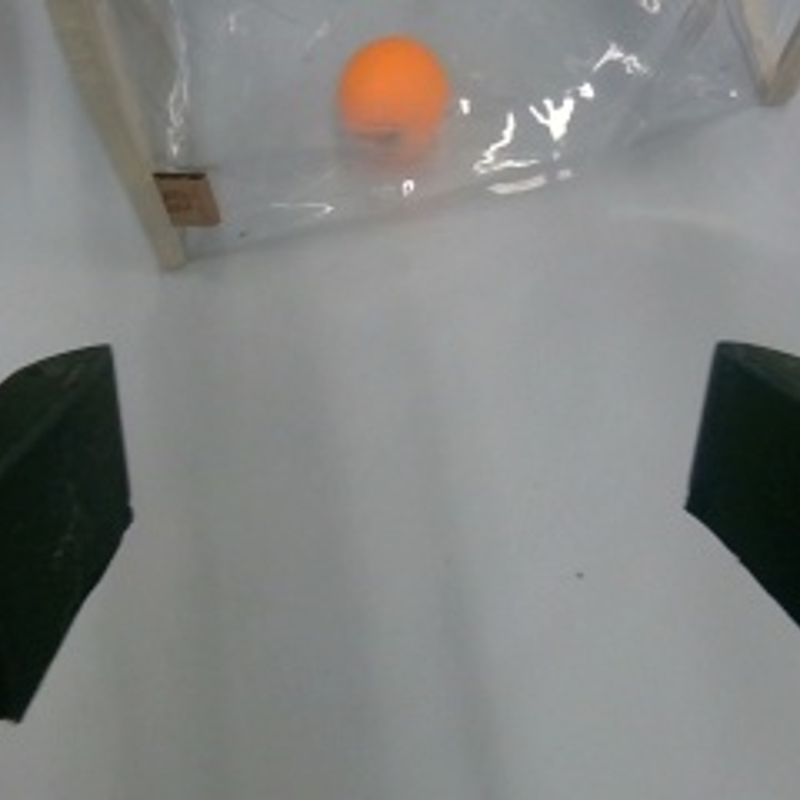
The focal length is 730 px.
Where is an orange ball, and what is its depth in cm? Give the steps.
Pixel: (391, 91)
Edge pixels: (338, 98), (448, 98)
Size in the image = 448 − 338 = 110 px
Real size ≈ 4.3 cm
Distance from the camera = focal length × real size ÷ size in the image = 730 × 4.3 ÷ 110 = 28.5 cm
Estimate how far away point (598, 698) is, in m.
0.247
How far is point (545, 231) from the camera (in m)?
0.275
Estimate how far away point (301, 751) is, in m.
0.256
